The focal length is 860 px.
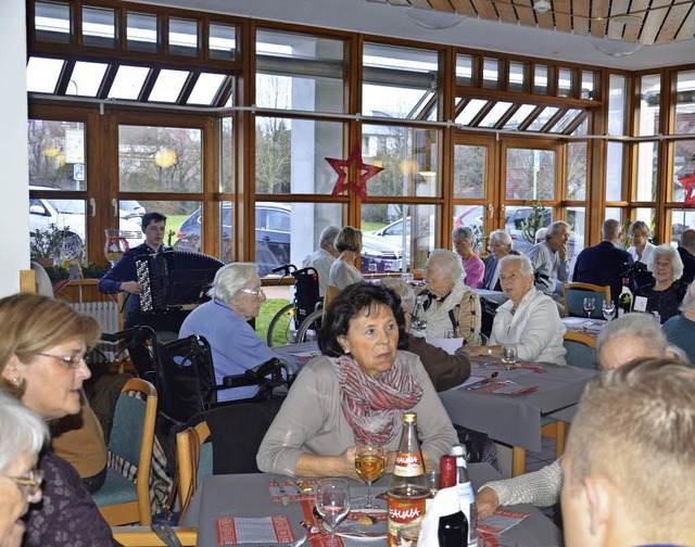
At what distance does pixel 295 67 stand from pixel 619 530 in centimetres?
928

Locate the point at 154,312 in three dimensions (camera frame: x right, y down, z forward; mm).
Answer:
(-1631, 326, 7309)

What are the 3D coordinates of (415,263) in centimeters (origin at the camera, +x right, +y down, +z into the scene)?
(87, -13, 1102)

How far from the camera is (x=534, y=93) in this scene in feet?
38.4

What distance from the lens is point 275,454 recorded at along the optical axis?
297cm

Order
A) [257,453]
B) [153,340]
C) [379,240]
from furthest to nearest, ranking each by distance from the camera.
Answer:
[379,240] → [153,340] → [257,453]

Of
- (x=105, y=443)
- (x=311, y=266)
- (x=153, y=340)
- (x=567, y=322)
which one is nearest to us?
(x=105, y=443)

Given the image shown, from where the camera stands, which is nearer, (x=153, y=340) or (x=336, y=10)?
(x=153, y=340)

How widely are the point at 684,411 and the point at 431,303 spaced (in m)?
5.11

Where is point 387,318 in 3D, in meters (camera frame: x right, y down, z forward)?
(0.16, 0.18, 3.39)

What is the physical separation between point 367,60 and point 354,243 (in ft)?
9.04

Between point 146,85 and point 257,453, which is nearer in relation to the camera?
point 257,453

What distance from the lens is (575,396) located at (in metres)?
4.52

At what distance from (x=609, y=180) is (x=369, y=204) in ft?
13.7

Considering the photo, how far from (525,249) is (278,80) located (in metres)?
4.27

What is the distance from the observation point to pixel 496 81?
11391 mm

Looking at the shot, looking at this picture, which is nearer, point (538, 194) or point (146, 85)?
point (146, 85)

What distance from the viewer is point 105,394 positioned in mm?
3947

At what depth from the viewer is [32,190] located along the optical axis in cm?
861

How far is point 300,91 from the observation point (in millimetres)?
9953

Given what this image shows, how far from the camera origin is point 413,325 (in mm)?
5566

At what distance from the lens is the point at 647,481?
3.53ft

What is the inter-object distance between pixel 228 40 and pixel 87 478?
6.91m
